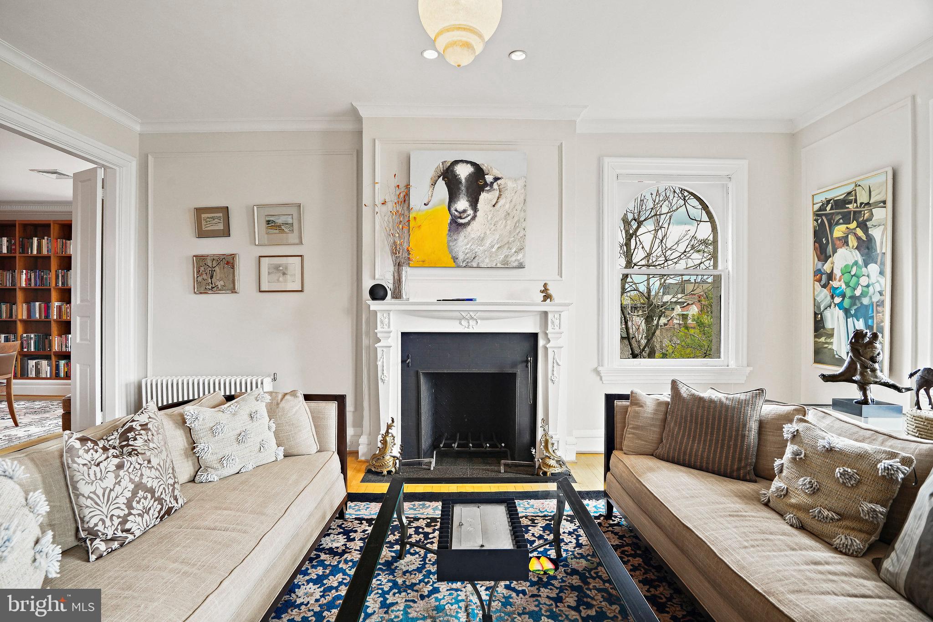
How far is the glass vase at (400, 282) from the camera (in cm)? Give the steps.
Edges: (400, 264), (399, 299)
Real span: about 25.3 cm
Apparent span = sqrt((400 - 399)^2 + (299 - 264)^2) = 35 px
Focal length: about 450 px
Depth = focal length * real span / apparent span = 450 * 25.3 / 35 = 325.3 cm
